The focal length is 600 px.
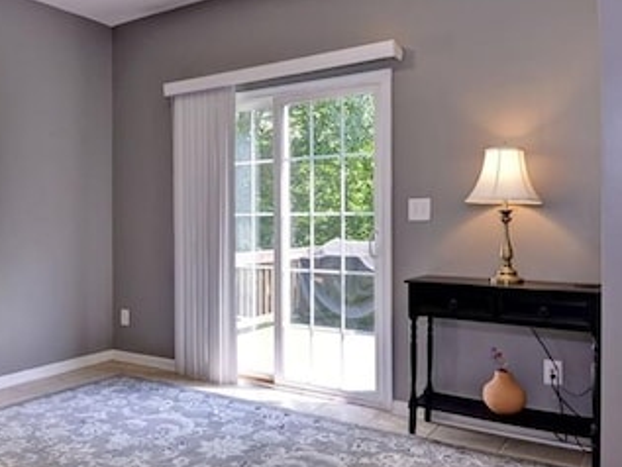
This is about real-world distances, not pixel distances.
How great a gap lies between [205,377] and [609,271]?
267cm

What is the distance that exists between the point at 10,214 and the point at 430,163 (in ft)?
8.99

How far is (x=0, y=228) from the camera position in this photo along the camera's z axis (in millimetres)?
3826

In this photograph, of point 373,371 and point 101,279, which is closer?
point 373,371

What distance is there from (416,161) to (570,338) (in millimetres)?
1195

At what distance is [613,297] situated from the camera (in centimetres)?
239

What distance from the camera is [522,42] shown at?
10.6ft

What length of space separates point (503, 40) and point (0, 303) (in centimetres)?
342

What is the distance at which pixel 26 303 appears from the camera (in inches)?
157

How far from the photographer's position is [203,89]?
4.10 m

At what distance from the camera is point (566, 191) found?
314cm

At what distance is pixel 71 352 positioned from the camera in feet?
14.3

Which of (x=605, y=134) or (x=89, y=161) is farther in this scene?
(x=89, y=161)

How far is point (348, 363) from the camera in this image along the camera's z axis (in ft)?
12.3

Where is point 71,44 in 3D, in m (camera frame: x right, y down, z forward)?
(-1.80, -1.42, 4.36)

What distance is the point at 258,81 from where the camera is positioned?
12.9 ft

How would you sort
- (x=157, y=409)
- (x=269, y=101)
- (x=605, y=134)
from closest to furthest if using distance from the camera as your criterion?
(x=605, y=134) < (x=157, y=409) < (x=269, y=101)

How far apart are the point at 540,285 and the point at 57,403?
8.99ft

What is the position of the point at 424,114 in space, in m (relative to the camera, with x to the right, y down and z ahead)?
(0.61, -0.66, 3.48)

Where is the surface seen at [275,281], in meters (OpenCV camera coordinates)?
(-0.25, 0.32, 4.00)

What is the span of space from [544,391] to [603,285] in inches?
38.4

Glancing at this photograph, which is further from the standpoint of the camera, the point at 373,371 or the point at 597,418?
the point at 373,371

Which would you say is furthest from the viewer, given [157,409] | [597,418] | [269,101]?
[269,101]
